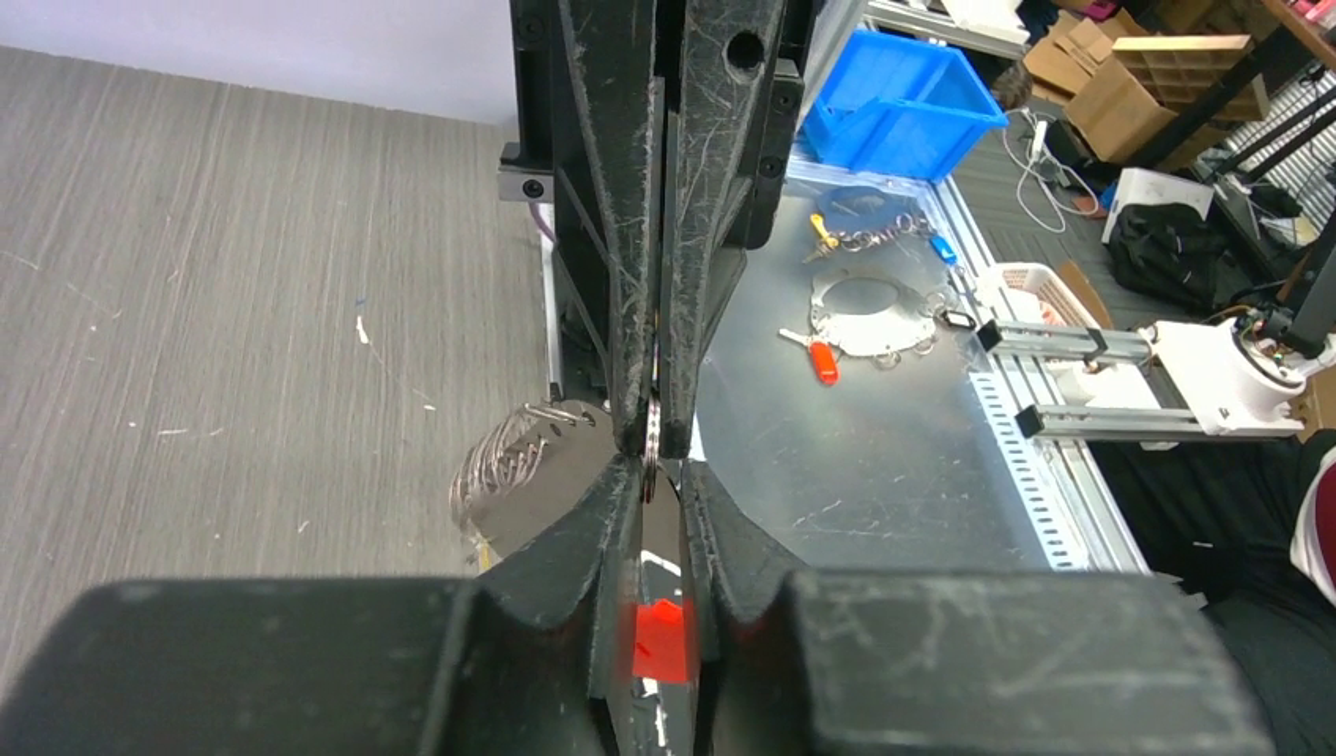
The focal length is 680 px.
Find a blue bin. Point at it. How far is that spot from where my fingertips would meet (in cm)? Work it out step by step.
Where the fingertips would meet: at (656, 464), depth ≈ 14.9 cm
Blue bin: at (901, 114), depth ≈ 82.1 cm
Ahead = object depth − fingertip depth = 82.1 − 14.9 = 67.2 cm
Right of the fingertips ≈ 28.7 cm
Down from the fingertips ≈ -34.3 cm
Distance = √(ahead² + right² + down²) = √(67.2² + 28.7² + (-34.3)²) = 80.7 cm
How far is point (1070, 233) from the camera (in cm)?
262.8
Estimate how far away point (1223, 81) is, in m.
2.53
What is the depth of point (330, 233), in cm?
59.2
